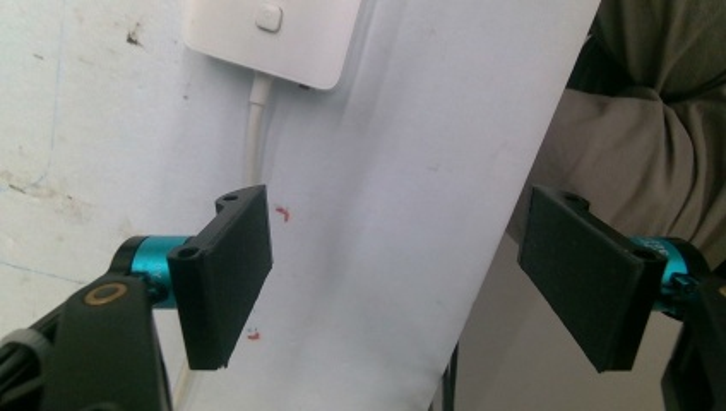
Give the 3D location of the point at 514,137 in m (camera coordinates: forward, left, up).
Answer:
(0.234, -0.097, 0.042)

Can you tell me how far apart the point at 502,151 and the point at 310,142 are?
122 millimetres

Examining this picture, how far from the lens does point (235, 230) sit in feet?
0.290

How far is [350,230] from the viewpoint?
24.7cm

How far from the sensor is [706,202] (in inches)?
14.00

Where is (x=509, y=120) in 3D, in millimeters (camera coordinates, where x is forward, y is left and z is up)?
(231, -93, 52)

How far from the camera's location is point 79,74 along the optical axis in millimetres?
222

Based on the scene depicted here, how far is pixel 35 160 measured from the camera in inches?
9.21

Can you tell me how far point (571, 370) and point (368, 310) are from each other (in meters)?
1.115

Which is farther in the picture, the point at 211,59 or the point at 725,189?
the point at 725,189

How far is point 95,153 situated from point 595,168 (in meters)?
0.438

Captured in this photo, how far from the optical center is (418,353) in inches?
10.65

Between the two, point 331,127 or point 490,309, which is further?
point 490,309

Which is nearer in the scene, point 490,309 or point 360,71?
point 360,71

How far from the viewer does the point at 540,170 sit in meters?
0.394

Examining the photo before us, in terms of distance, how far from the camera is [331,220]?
24.5 centimetres

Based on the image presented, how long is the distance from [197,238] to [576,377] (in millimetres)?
1323
